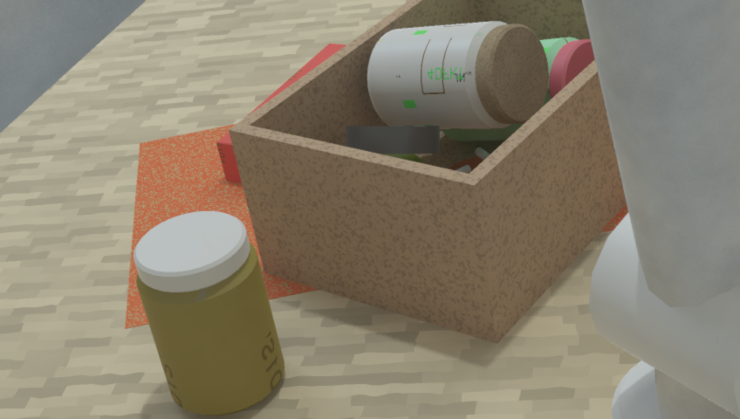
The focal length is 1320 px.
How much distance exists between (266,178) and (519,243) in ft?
0.596

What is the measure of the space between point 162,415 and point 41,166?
1.311 feet

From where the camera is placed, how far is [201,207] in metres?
1.060

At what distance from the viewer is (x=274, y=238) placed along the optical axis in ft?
3.067

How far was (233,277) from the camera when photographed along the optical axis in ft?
2.595

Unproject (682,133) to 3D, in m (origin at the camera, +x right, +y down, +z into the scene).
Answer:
(0.137, -0.034, 0.580)

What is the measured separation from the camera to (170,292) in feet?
2.578

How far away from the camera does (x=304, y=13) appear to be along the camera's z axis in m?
1.364

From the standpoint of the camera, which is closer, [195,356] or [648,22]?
[648,22]

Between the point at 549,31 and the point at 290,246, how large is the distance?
0.971ft

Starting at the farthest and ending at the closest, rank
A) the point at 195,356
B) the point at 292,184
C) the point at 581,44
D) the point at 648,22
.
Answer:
the point at 581,44, the point at 292,184, the point at 195,356, the point at 648,22

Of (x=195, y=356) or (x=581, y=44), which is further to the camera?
(x=581, y=44)

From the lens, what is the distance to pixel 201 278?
77.7 cm

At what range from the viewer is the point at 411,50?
0.949 metres

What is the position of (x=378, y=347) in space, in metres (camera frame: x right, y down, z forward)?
(0.005, 0.091, 0.867)

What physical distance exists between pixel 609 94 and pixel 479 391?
0.909 ft

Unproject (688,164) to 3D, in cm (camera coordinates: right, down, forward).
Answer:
(14.2, -2.0, 59.0)

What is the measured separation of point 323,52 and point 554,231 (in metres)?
0.377

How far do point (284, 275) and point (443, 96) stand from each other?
0.172 m

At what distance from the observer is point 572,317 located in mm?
860

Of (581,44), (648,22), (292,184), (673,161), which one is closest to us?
(648,22)

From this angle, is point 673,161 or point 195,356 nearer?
point 673,161

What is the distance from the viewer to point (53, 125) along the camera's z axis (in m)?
1.237
